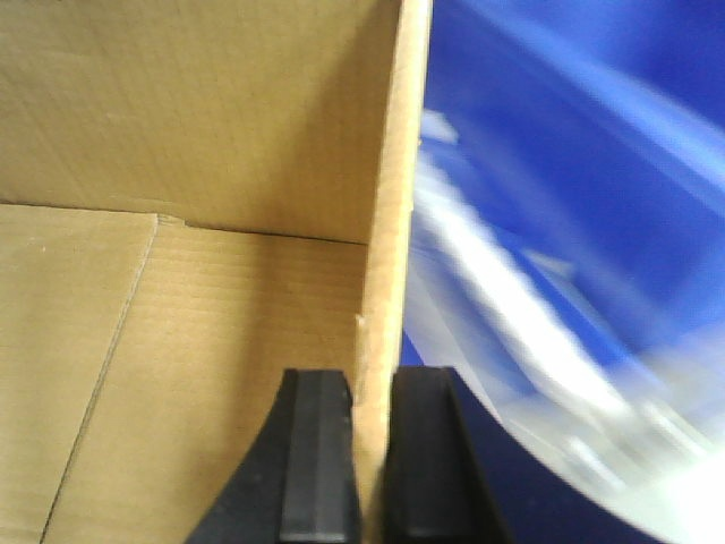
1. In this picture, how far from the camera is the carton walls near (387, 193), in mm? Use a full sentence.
The estimated depth of the carton walls near (387, 193) from the camera is 120 millimeters.
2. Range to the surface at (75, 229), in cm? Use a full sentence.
Along the camera's viewing axis, the surface at (75, 229) is 33.4 centimeters out.
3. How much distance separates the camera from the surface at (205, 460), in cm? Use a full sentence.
The camera sees the surface at (205, 460) at a depth of 25.8 centimeters.
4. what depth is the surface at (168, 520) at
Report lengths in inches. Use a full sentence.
The depth of the surface at (168, 520) is 10.5 inches.
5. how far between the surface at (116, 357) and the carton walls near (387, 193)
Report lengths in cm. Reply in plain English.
Straight-line distance, the surface at (116, 357) to the carton walls near (387, 193): 23.4 centimeters.
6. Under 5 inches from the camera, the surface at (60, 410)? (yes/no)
no
